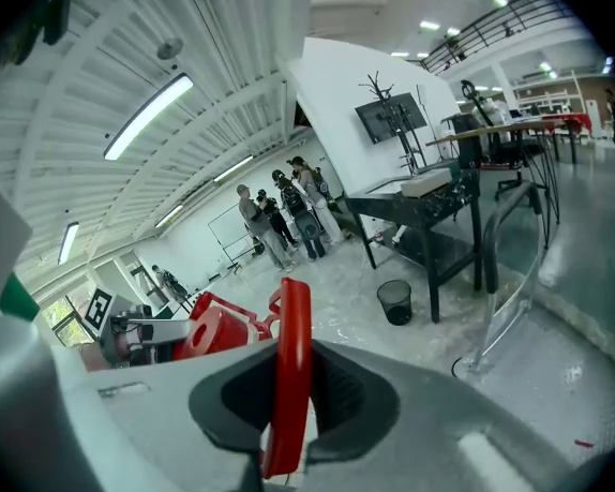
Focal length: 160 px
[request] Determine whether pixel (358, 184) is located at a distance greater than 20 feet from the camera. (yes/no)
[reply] No
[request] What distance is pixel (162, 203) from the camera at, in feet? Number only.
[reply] 10.7
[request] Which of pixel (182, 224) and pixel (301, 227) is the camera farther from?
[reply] pixel (182, 224)
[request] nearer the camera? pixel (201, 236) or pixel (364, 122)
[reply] pixel (364, 122)
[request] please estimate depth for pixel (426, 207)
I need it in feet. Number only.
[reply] 2.1
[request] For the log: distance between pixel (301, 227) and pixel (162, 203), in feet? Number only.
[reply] 12.8
